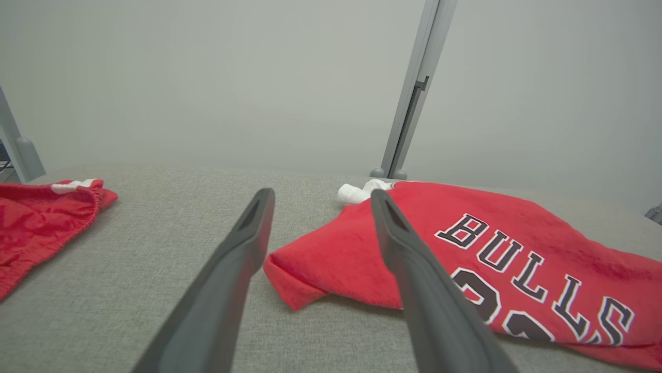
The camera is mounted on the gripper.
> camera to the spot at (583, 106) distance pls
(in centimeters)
Close to 65.0 centimeters.
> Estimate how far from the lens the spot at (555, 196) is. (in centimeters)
It's roughly 46.4 centimeters from the lens.
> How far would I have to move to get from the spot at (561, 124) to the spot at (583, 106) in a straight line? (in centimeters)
It comes to 6.8 centimeters.
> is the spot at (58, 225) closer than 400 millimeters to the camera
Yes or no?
yes
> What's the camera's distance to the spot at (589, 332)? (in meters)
Roughly 0.180 meters.
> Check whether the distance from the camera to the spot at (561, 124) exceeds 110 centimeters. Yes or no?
no
